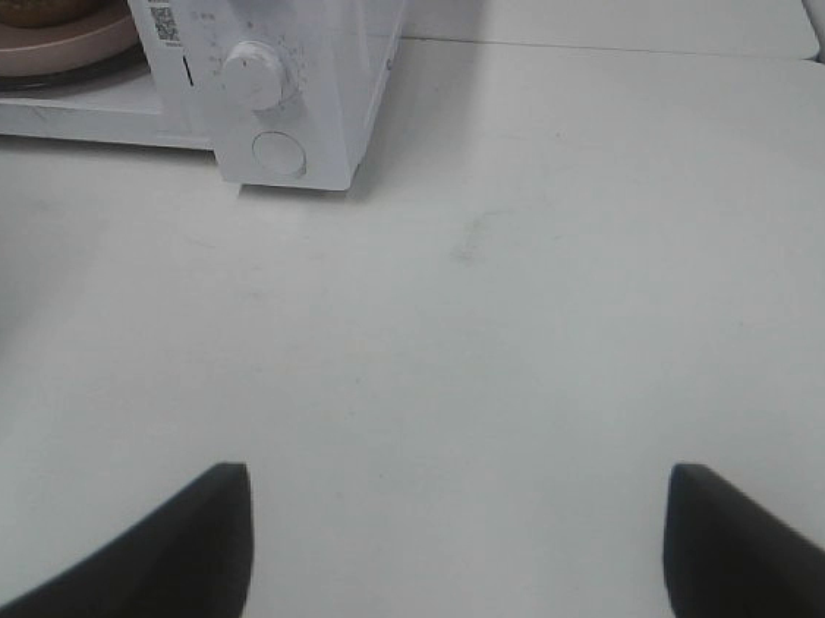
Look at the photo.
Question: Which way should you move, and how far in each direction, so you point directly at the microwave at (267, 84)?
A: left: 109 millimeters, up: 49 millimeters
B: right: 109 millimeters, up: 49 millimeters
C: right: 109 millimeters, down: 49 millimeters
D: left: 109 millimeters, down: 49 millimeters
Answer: A

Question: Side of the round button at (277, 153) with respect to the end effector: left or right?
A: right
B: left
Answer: B

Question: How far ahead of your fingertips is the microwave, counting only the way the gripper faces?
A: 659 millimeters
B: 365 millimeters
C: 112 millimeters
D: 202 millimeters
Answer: B

